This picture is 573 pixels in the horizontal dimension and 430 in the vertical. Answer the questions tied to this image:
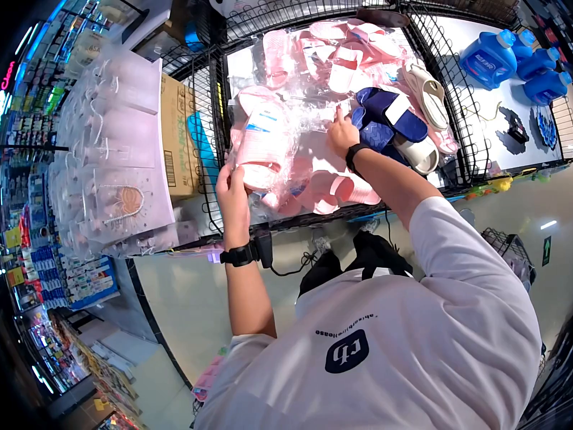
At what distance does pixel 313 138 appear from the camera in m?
0.708

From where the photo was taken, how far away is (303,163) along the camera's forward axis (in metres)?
0.711

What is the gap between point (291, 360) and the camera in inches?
9.59

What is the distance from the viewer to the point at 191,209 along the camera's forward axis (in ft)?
2.809

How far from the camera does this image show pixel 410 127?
502mm

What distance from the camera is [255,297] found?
39.9 cm

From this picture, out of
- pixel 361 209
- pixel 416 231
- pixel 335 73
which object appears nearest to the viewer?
pixel 416 231

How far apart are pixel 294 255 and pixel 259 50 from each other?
126.8cm

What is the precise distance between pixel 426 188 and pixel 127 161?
0.672 meters

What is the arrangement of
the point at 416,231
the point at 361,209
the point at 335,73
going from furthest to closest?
the point at 361,209 → the point at 335,73 → the point at 416,231

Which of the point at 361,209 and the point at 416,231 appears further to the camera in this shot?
the point at 361,209

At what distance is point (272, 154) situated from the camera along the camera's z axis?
0.405 meters

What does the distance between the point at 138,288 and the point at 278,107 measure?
2711 mm

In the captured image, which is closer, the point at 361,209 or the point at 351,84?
the point at 351,84

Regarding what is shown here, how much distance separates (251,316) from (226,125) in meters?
0.686

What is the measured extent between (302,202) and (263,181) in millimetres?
307

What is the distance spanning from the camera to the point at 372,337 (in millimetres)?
219

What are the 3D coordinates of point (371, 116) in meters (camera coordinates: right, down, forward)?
(0.242, -0.289, 0.558)

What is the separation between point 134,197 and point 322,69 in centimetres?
64.6

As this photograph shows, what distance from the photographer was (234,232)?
393 millimetres

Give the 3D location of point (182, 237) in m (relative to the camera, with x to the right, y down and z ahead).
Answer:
(-0.389, 0.085, 0.753)

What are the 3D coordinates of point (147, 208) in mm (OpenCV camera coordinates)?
(-372, -15, 503)

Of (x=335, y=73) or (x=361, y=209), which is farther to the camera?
(x=361, y=209)
